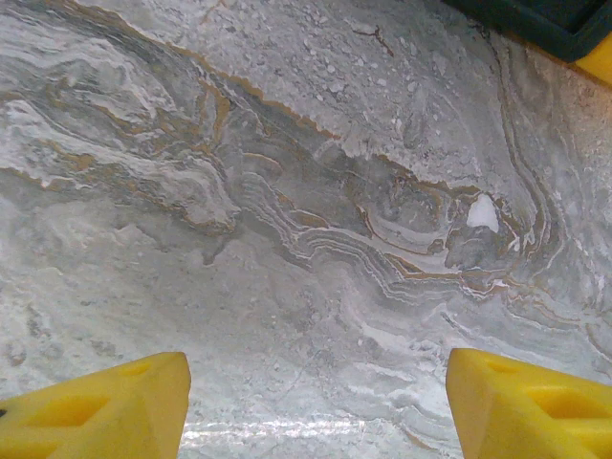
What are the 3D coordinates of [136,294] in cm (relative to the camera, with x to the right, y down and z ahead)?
(-5.9, 2.2, 12.6)

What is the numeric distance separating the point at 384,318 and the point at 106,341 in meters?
0.109

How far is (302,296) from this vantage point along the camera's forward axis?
0.150 m

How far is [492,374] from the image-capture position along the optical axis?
0.242 ft

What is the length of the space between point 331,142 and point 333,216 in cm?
3.0

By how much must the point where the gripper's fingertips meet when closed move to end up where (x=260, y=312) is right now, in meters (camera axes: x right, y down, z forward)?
(-0.020, -0.004, 0.051)

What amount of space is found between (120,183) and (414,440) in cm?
16.6

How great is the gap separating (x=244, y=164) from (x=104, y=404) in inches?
3.65

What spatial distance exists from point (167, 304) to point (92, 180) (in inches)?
1.89

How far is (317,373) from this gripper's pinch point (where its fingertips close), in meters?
0.065

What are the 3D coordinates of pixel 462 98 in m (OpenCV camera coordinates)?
(0.073, -0.063, 0.180)

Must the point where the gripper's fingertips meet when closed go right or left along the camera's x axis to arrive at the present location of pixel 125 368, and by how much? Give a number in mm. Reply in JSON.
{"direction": "left", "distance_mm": 41}

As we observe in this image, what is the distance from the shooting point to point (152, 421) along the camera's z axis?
0.244 feet

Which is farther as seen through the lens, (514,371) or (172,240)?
(172,240)

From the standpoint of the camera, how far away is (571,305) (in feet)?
0.704

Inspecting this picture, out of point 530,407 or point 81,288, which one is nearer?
point 530,407

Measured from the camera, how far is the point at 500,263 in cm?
19.2

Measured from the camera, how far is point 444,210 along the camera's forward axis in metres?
0.177

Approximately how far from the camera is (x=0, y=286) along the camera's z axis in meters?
0.112

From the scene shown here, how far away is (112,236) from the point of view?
12.3 cm

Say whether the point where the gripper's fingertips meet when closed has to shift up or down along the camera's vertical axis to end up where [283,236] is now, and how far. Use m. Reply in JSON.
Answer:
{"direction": "up", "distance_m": 0.032}

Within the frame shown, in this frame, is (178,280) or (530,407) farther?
(178,280)

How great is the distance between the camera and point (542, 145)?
0.203 metres

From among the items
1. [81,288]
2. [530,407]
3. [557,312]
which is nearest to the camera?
[530,407]

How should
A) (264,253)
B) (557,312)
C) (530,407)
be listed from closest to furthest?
(530,407)
(264,253)
(557,312)

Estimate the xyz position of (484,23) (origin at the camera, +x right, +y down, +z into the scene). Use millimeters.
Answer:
(87, -103, 185)

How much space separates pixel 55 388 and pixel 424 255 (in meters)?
0.145
